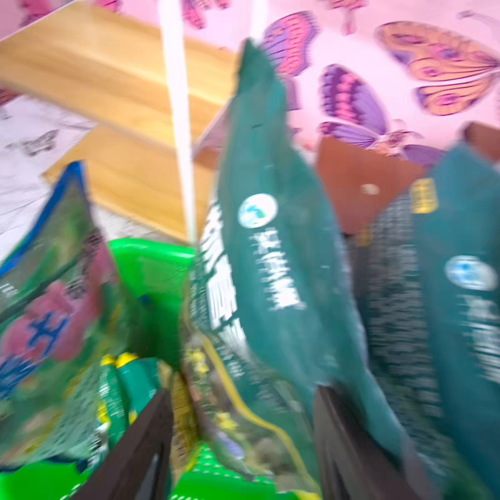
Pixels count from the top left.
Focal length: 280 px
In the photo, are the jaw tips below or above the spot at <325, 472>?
above
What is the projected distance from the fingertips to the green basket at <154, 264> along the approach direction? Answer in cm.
26.3 cm
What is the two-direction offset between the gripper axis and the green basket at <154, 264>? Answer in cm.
left: 12.5 cm, down: 10.1 cm
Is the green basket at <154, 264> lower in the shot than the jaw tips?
no
